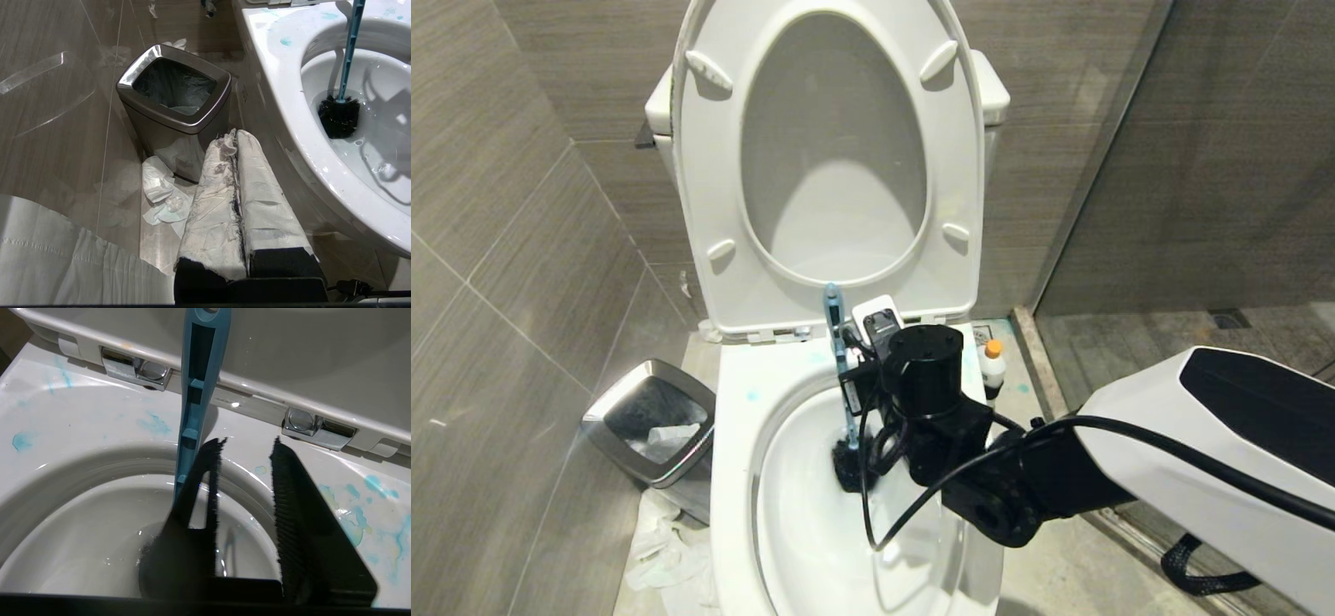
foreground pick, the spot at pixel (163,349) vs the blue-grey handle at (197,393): The blue-grey handle at (197,393)
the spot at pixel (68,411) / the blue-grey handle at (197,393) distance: 12.8 cm
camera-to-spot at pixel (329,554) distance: 6.9 cm
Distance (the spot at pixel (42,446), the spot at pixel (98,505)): 9.0 cm
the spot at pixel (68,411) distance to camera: 24.7 cm
